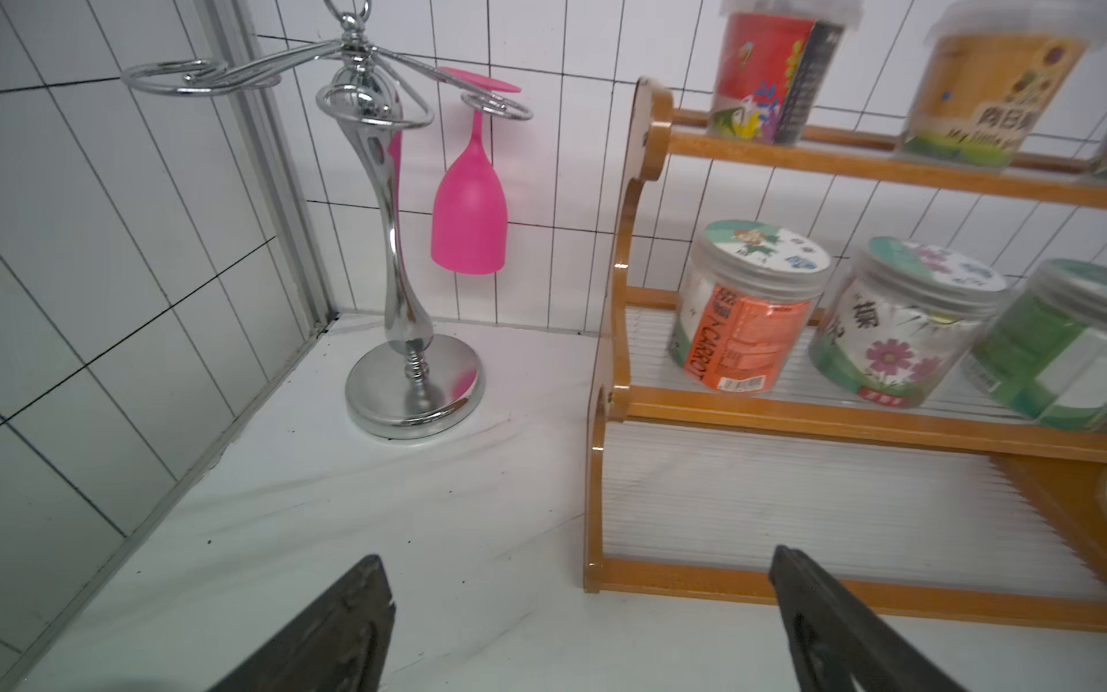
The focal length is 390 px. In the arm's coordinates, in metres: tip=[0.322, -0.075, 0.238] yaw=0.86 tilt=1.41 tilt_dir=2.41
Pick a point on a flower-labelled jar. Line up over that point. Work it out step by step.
Flower-labelled jar: at (899, 323)
Where the gripper would land: below the picture
Offset right in the picture ≈ 0.198 m
Offset up in the picture ≈ 0.149 m
Picture right, in the arm's axes = (cos(yaw), sin(yaw)) = (cos(0.86), sin(0.86)) = (0.652, 0.758)
Picture up, in the arm's axes = (-sin(yaw), cos(yaw)) = (-0.758, 0.652)
Move = offset right × picture right + offset up × picture up = 0.198 × (0.652, 0.758) + 0.149 × (-0.758, 0.652) = (0.016, 0.247) m
Target = tip + move = (0.322, -0.075) + (0.016, 0.247) = (0.338, 0.172) m
Distance to move = √(0.016² + 0.247²) = 0.248 m
Already lined up (within 0.02 m)? 0.248 ≥ 0.02, so no
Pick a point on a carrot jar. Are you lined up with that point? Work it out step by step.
Carrot jar: at (742, 316)
Where the gripper would land: below the picture
Offset right in the picture ≈ 0.103 m
Offset up in the picture ≈ 0.148 m
Picture right, in the arm's axes = (cos(yaw), sin(yaw)) = (cos(0.86), sin(0.86)) = (0.652, 0.758)
Picture up, in the arm's axes = (-sin(yaw), cos(yaw)) = (-0.758, 0.652)
Move = offset right × picture right + offset up × picture up = 0.103 × (0.652, 0.758) + 0.148 × (-0.758, 0.652) = (-0.045, 0.175) m
Target = tip + move = (0.322, -0.075) + (-0.045, 0.175) = (0.277, 0.100) m
Distance to move = √((-0.045)² + 0.175²) = 0.181 m
Lined up (within 0.02 m)? 0.181 ≥ 0.02, so no
